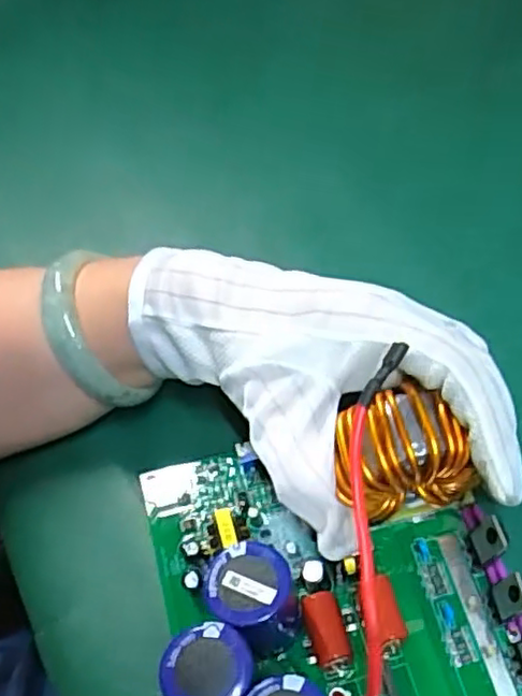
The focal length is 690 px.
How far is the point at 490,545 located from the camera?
257mm

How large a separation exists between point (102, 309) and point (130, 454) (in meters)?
0.07

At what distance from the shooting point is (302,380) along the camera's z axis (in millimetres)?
266

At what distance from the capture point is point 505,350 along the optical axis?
0.34m

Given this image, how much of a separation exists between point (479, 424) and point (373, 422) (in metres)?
0.04

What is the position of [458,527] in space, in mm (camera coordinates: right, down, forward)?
(84, 78, 281)

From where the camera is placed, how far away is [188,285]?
0.30 meters

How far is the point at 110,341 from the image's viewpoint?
1.023 feet

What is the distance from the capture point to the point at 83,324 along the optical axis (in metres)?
0.31

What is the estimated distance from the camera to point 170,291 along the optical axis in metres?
0.30

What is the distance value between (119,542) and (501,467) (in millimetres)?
173

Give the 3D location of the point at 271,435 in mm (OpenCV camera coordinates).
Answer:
(4, 35, 268)

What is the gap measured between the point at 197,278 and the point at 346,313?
0.07 m

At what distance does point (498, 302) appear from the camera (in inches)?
13.96

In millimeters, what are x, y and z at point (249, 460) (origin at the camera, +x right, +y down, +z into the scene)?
(-5, 52, 309)

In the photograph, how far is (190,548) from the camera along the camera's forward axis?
0.924 ft
